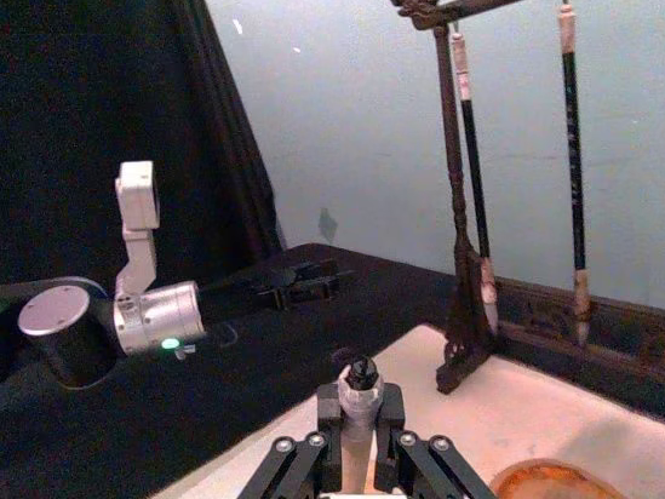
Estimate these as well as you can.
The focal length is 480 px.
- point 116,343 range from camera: 43 cm
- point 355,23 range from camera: 68 cm
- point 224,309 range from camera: 45 cm
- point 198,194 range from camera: 103 cm
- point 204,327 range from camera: 45 cm
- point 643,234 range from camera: 47 cm
